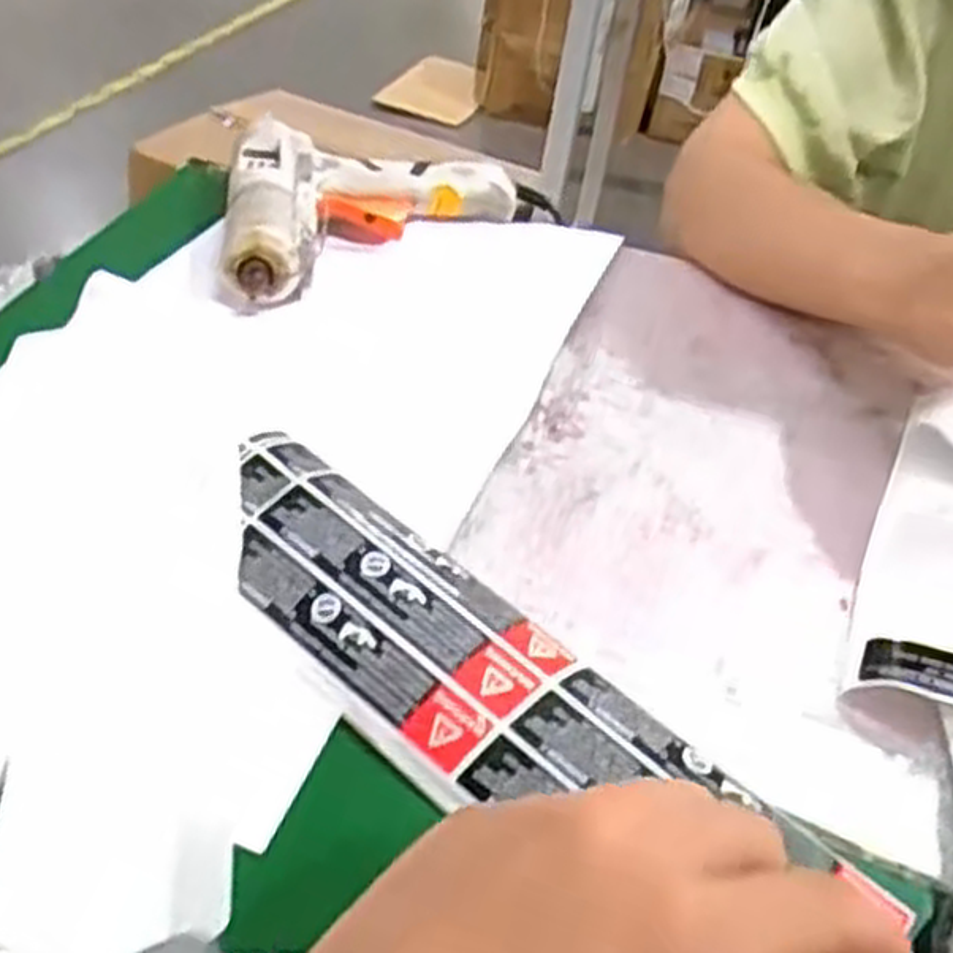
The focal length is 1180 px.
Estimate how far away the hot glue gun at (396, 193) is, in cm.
66.7
